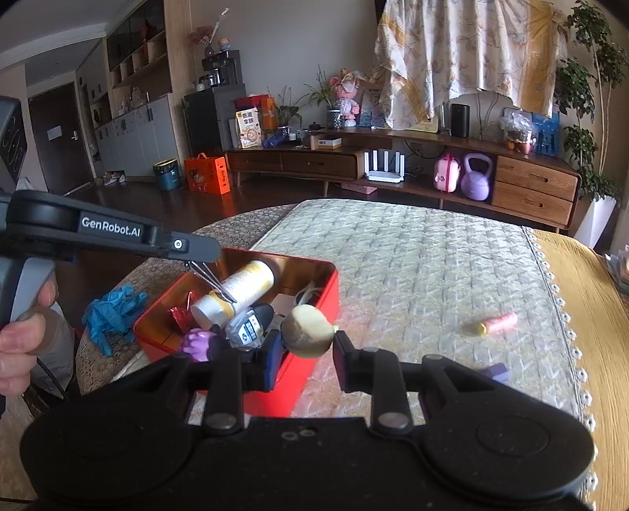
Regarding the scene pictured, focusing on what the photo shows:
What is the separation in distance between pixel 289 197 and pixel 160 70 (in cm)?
220.4

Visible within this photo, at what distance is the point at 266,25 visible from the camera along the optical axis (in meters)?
1.74

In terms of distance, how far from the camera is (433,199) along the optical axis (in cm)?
168.4

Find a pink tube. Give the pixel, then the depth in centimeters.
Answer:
(498, 323), 29.4 centimeters

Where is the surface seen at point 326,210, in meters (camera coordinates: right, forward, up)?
(0.037, 0.595, 0.119)

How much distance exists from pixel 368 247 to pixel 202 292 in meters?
0.28

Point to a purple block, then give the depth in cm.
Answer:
(496,370), 23.9 cm

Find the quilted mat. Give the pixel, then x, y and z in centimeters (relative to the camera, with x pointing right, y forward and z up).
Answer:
(413, 256), at (17.0, 45.7, 2.0)

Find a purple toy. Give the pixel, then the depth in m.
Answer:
(199, 343), 0.264 m

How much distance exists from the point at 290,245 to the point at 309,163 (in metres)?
1.53

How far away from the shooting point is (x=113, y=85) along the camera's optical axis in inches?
108.16

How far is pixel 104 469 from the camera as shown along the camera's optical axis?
0.03 meters

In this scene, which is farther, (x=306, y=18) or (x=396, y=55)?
(x=306, y=18)

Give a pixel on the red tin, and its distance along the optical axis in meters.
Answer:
(296, 382), 0.254 meters

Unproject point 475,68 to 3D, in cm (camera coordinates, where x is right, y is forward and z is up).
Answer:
(94.8, 116.8, 113.3)

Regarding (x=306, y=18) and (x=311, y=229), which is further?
(x=306, y=18)

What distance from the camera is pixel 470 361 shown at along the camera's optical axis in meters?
0.27

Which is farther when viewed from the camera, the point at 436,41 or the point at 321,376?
the point at 436,41

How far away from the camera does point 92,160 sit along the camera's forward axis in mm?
3934

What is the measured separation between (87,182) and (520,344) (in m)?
5.87

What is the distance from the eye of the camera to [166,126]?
2.47 meters

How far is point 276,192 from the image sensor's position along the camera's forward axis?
7.035 feet
